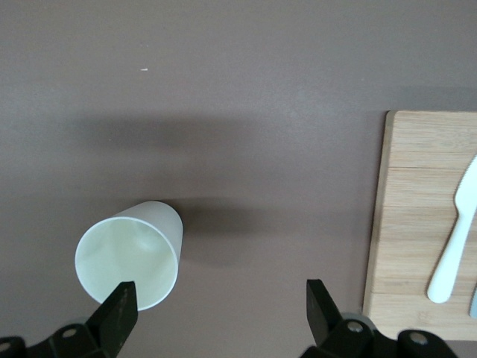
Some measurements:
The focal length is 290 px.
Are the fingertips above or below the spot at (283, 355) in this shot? Above
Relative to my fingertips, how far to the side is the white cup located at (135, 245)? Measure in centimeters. 9.3 cm to the left
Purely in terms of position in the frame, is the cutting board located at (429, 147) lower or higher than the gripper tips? Higher
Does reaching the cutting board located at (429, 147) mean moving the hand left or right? Right
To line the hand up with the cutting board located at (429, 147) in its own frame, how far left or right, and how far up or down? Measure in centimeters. 18.6 cm to the right; 7.8 cm up
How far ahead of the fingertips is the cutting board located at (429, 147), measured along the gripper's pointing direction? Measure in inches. Approximately 4.2 in
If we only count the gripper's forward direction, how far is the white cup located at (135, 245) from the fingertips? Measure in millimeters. Approximately 122 mm
